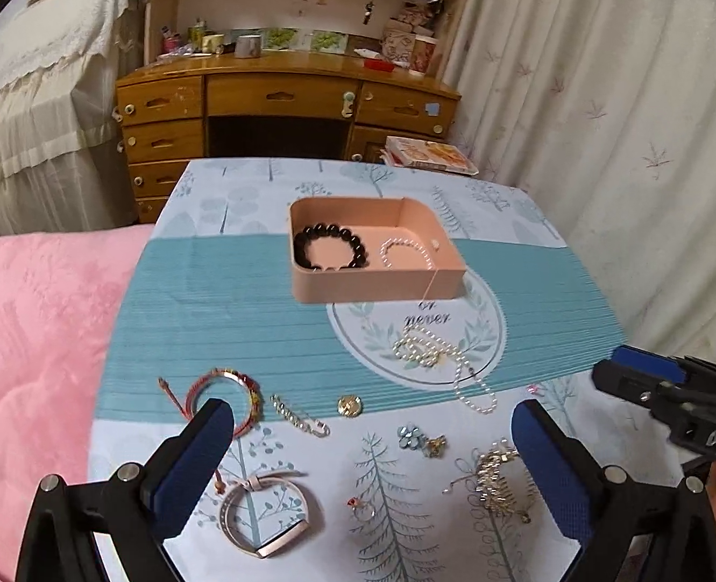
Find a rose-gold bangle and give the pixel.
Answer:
[262,518]

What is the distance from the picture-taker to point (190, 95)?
0.830 meters

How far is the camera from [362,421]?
0.842ft

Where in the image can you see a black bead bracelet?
[331, 254]

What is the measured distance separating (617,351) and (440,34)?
1.432 m

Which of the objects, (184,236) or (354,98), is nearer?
(184,236)

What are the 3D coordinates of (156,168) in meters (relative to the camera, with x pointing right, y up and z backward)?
(-0.742, 0.458, -0.998)

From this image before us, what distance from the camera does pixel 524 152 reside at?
0.761m

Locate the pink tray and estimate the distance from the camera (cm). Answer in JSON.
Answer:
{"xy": [370, 283], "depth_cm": 32.4}

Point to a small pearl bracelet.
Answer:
(407,254)

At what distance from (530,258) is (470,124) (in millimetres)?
757

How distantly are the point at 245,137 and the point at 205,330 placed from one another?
1.173m

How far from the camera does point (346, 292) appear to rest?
0.327 metres

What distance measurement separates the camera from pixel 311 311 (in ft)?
1.063

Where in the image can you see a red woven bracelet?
[255,402]

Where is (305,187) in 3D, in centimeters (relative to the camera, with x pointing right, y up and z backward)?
(-7.8, 15.6, -47.5)

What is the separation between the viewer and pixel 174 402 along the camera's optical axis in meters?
0.234

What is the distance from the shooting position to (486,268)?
419 millimetres

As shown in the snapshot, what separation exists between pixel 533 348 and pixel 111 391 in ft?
1.443

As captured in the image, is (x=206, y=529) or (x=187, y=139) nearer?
(x=206, y=529)

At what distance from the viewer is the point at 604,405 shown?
29.8 centimetres

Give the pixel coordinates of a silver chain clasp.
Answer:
(299, 415)

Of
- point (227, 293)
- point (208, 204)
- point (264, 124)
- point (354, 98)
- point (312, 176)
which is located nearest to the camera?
point (227, 293)
